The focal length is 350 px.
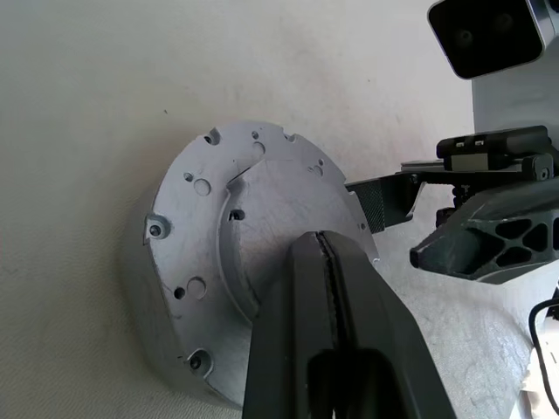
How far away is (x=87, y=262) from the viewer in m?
0.114

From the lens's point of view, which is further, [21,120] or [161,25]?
[161,25]

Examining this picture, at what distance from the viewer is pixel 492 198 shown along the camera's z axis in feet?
0.379

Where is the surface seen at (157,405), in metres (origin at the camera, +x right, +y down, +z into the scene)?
(-0.041, 0.065, 0.113)

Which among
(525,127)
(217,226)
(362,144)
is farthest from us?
(362,144)

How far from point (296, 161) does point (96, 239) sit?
0.076 metres

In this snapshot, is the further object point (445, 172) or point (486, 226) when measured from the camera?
point (445, 172)

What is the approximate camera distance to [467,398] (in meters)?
0.226

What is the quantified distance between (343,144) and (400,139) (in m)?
0.076

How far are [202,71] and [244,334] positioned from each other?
0.134 meters

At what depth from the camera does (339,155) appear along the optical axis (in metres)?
0.220

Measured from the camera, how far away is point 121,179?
0.425 ft

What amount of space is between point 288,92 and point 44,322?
0.557 ft

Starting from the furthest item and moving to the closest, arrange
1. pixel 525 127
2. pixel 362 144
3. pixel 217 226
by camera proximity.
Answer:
pixel 362 144 → pixel 525 127 → pixel 217 226

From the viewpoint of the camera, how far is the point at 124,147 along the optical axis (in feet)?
0.440

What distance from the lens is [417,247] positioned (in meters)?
0.114

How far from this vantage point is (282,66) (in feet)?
0.702

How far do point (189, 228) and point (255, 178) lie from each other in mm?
27

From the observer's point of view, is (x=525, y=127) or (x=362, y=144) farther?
(x=362, y=144)

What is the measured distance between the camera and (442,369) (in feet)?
0.714

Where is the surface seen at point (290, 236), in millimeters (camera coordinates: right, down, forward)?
(3, 8, 108)

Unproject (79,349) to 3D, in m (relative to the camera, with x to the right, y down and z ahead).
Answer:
(-0.062, 0.043, 0.106)
